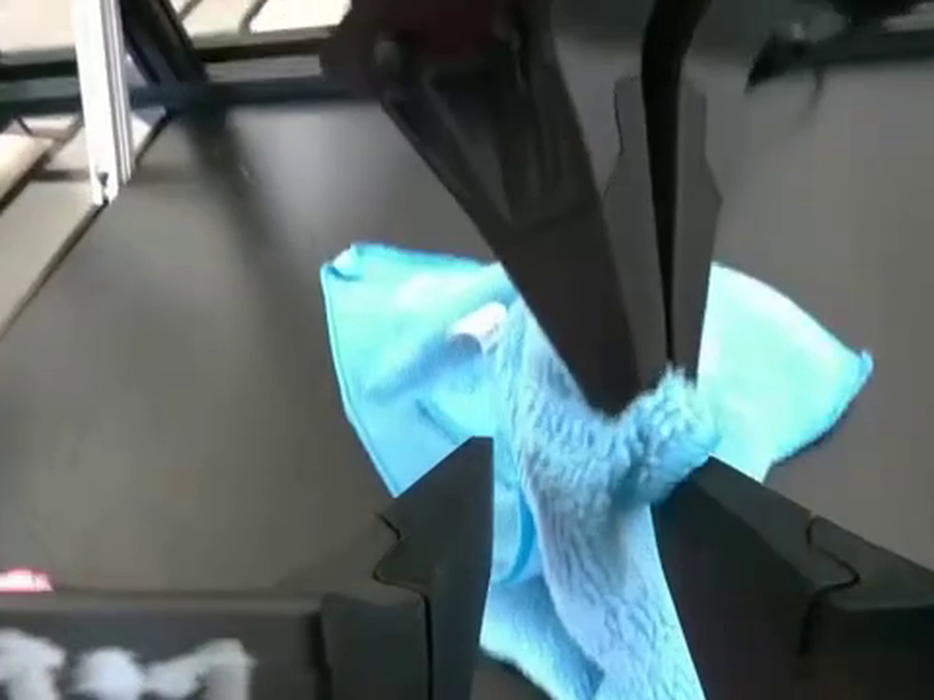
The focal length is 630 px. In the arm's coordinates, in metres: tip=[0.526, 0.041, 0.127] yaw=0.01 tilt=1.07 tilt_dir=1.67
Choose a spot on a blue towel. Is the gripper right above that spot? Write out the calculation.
Blue towel: at (452, 372)
Spot straight below the gripper: (569, 460)
Offset right in the picture ≈ -0.053 m
Offset up in the picture ≈ 0.111 m
Picture right, in the arm's axes = (cos(yaw), sin(yaw)) = (cos(0.01), sin(0.01)) = (1.000, 0.010)
Picture up, in the arm's axes = (-sin(yaw), cos(yaw)) = (-0.010, 1.000)
Move = offset right × picture right + offset up × picture up = -0.053 × (1.000, 0.010) + 0.111 × (-0.010, 1.000) = (-0.054, 0.110) m
New position = tip + move = (0.526, 0.041) + (-0.054, 0.110) = (0.472, 0.151) m
Distance to move = √((-0.054)² + 0.110²) = 0.123 m
Lined up (within 0.02 m)? 0.123 ≥ 0.02, so no
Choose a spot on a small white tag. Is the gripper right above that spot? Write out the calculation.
Small white tag: at (481, 321)
Spot straight below the gripper: (569, 460)
Offset right in the picture ≈ -0.038 m
Offset up in the picture ≈ 0.127 m
Picture right, in the arm's axes = (cos(yaw), sin(yaw)) = (cos(0.01), sin(0.01)) = (1.000, 0.010)
Picture up, in the arm's axes = (-sin(yaw), cos(yaw)) = (-0.010, 1.000)
Move = offset right × picture right + offset up × picture up = -0.038 × (1.000, 0.010) + 0.127 × (-0.010, 1.000) = (-0.039, 0.127) m
New position = tip + move = (0.526, 0.041) + (-0.039, 0.127) = (0.487, 0.168) m
Distance to move = √((-0.039)² + 0.127²) = 0.133 m
Lined up (within 0.02 m)? 0.133 ≥ 0.02, so no
